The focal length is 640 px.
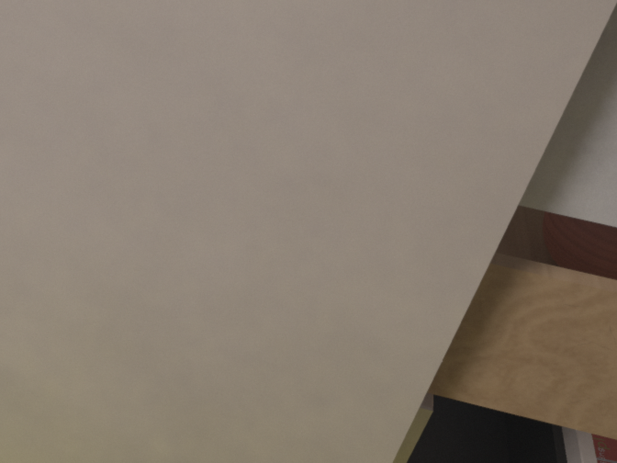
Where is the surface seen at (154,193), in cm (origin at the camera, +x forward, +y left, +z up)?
(25.9, 6.3, 1.6)

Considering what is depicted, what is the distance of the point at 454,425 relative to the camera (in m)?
0.617

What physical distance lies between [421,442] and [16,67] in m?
0.495

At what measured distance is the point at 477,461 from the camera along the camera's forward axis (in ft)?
1.943

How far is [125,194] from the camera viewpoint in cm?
26.2

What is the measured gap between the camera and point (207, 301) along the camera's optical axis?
29.6 centimetres

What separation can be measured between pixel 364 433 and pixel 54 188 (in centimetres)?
20.1

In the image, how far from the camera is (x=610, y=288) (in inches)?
10.73

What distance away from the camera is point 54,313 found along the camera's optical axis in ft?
1.053

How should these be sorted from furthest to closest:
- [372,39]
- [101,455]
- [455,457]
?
1. [455,457]
2. [101,455]
3. [372,39]

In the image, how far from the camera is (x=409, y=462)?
579 mm

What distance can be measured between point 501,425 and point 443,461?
3.11 inches

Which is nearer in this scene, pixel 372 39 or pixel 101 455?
pixel 372 39

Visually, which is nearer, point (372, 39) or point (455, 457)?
point (372, 39)

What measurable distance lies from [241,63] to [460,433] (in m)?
0.496

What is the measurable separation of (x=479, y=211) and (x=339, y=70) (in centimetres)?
7.5

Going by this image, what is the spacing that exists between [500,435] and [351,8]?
1.715 feet

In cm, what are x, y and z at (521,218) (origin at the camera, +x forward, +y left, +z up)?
(45.7, -14.9, 0.9)

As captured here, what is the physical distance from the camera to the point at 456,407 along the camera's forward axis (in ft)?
2.079

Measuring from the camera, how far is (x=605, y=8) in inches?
7.41

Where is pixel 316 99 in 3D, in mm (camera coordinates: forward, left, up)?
(221, -3, 46)

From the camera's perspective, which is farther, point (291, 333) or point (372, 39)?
point (291, 333)

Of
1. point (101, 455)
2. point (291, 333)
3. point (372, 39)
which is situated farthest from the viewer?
point (101, 455)
